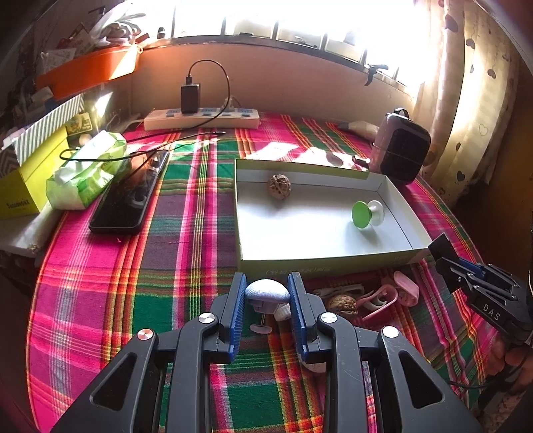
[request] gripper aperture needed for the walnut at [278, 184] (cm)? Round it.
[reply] ~3 cm
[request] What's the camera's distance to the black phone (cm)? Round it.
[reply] ~19 cm
